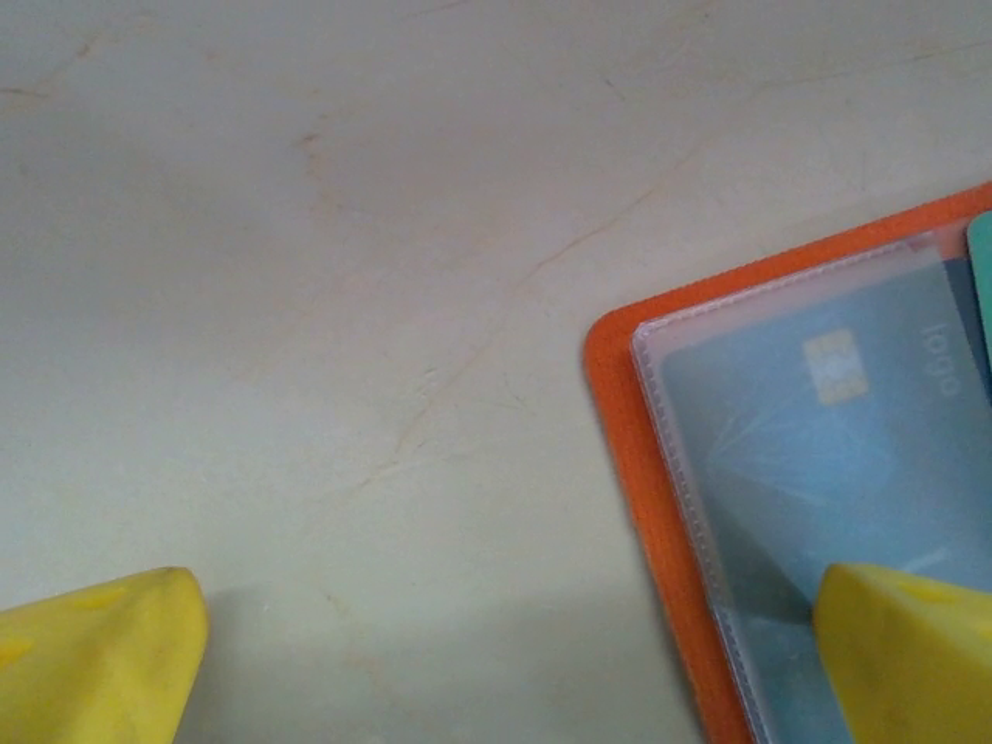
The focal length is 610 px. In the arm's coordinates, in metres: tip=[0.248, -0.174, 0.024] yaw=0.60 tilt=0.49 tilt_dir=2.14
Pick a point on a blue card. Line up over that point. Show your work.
Blue card: at (837, 420)
Spot straight below the gripper: (505, 579)
Offset right in the image ≈ 0.057 m
Offset up in the image ≈ 0.026 m
Image right, in the arm's axes = (cos(yaw), sin(yaw)) = (cos(0.60), sin(0.60)) = (0.825, 0.565)
Image up, in the arm's axes = (-sin(yaw), cos(yaw)) = (-0.565, 0.825)
Move = offset right * image right + offset up * image up = 0.057 * (0.825, 0.565) + 0.026 * (-0.565, 0.825) = (0.032, 0.054) m
Target = tip + move = (0.248, -0.174) + (0.032, 0.054) = (0.280, -0.120) m
Length of the move = sqrt(0.032^2 + 0.054^2) = 0.063 m
Lined up before moving (within 0.02 m)? 0.063 >= 0.02, so no
